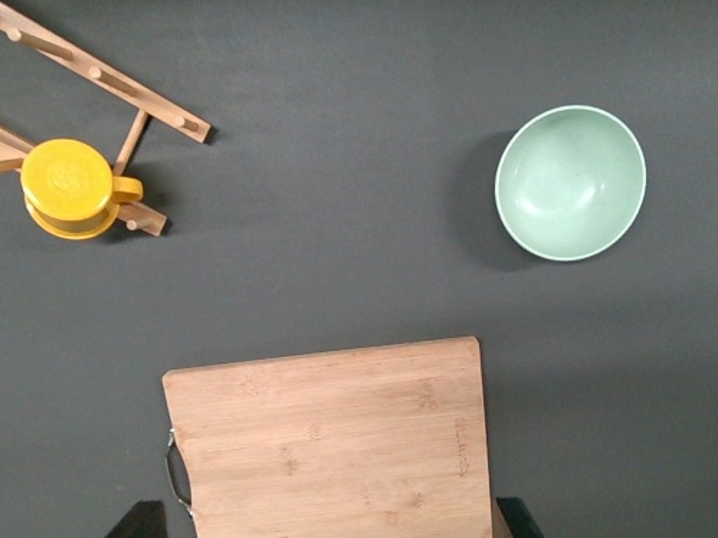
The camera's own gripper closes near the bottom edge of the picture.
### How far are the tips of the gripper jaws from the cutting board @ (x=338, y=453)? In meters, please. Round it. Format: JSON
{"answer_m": 0.44}

